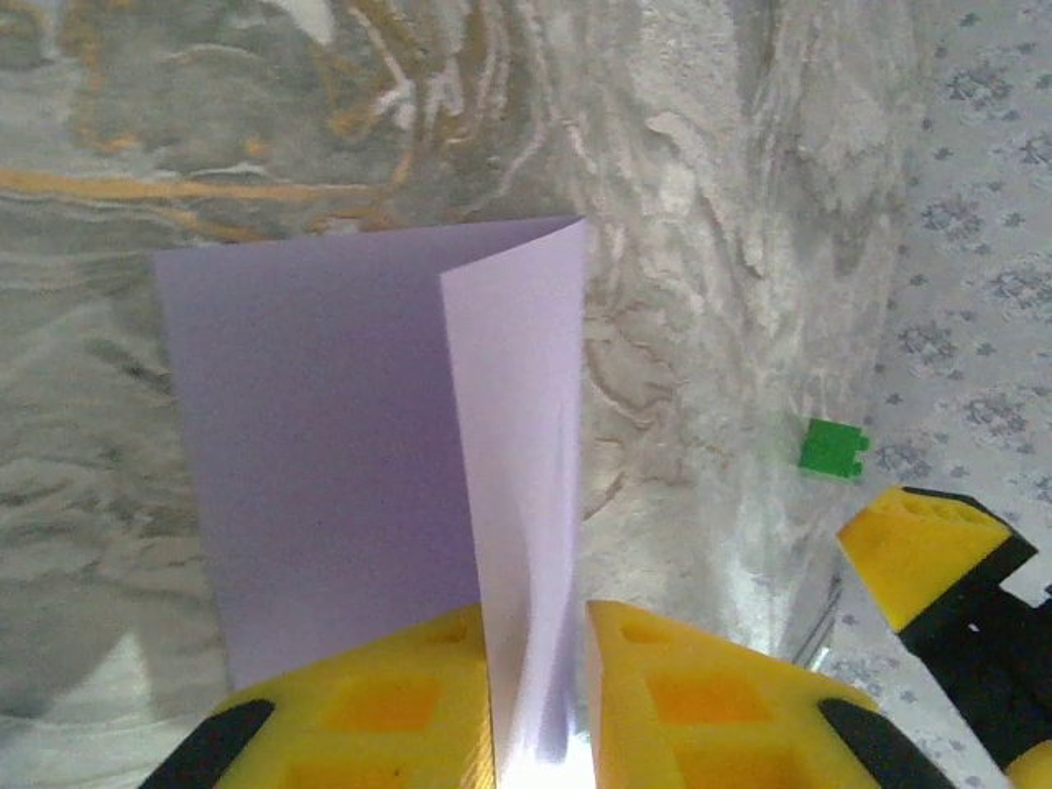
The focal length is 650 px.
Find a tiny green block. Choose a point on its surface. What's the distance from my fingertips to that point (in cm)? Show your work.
Where the fingertips would meet: at (543, 638), depth ≈ 9.3 cm
Tiny green block: at (830, 444), depth ≈ 38.4 cm
Ahead = object depth − fingertip depth = 38.4 − 9.3 = 29.1 cm
Right of the fingertips ≈ 17.6 cm
Down from the fingertips ≈ -0.6 cm
Total distance = √(ahead² + right² + down²) = √(29.1² + 17.6² + (-0.6)²) = 34.0 cm
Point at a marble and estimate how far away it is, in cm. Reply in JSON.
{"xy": [729, 138], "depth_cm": 21.3}
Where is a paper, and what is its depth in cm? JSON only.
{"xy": [378, 385], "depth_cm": 10.5}
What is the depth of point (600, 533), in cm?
19.1
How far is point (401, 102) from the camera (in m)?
0.104
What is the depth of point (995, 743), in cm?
22.5
